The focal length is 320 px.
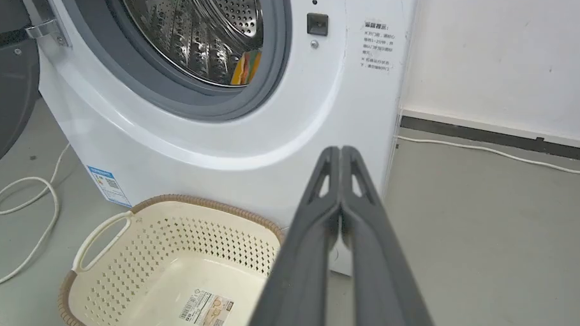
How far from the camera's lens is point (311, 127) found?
40.3 cm

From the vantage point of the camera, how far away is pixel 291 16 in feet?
1.085

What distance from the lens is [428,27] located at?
727mm

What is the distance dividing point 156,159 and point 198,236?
0.175 m

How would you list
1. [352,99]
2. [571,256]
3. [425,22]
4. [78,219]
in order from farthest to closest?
[78,219], [425,22], [571,256], [352,99]

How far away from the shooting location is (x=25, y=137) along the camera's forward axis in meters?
1.037

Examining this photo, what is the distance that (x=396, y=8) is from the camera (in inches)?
10.18

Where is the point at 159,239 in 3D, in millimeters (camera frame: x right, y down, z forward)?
(-247, 145, 646)

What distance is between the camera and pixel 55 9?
0.464 metres

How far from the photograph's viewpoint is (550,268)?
58.2cm

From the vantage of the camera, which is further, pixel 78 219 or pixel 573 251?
pixel 78 219

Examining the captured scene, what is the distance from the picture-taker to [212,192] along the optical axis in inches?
22.65

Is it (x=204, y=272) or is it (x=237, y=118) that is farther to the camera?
(x=204, y=272)

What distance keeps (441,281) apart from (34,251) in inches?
33.17

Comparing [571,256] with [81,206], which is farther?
[81,206]

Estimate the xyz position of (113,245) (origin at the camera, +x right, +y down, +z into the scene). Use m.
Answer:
(-0.290, 0.136, 0.566)

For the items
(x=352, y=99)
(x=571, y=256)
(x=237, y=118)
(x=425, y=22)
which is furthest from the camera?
(x=425, y=22)

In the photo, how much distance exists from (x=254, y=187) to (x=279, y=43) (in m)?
0.244

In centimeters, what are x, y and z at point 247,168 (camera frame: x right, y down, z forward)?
(-6.5, 0.7, 49.4)

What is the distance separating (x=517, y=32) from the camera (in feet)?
2.123

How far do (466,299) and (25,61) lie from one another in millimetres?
816

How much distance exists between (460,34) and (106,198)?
0.926 m

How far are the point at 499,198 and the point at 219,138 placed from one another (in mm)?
673
